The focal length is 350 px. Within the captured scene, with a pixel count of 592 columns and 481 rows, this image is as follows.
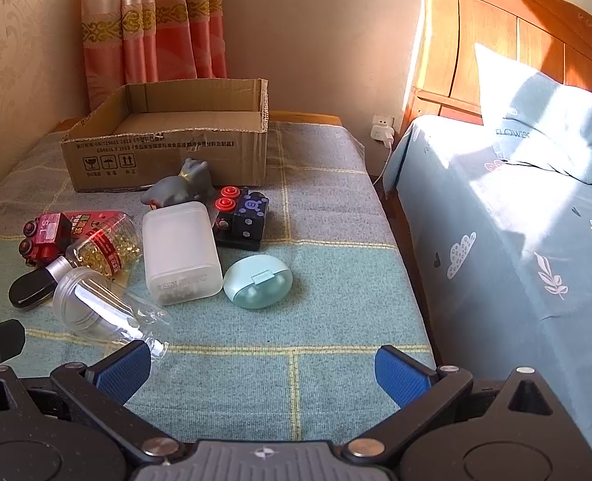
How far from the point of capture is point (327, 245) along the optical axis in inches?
14.23

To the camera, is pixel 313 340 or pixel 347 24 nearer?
pixel 313 340

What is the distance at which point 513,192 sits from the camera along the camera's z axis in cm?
75.7

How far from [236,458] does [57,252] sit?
1.087ft

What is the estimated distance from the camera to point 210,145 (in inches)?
14.76

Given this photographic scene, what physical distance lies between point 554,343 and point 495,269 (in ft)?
0.705

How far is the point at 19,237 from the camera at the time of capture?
322 millimetres

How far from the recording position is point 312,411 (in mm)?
224

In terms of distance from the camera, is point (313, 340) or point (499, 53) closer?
point (313, 340)

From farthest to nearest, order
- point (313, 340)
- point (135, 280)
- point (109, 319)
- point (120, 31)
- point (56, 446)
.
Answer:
point (120, 31)
point (135, 280)
point (313, 340)
point (109, 319)
point (56, 446)

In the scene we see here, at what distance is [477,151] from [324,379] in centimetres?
92.4

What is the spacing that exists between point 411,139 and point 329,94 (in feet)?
1.178

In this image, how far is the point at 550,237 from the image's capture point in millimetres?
636

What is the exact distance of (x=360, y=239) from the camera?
374mm

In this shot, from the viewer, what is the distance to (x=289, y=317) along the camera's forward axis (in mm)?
286

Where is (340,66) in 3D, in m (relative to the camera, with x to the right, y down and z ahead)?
(0.172, -0.642, 1.167)

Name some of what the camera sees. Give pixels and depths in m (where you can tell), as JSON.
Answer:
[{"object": "mint oval case", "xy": [259, 281], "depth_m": 0.284}, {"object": "blue sheet", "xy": [534, 248], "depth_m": 0.593}, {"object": "clear plastic bottle", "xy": [107, 307]}, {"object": "white translucent container", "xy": [180, 253], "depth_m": 0.273}, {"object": "open cardboard box", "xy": [168, 154], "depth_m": 0.376}]

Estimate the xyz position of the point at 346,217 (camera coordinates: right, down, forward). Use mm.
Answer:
(58, -26, 400)
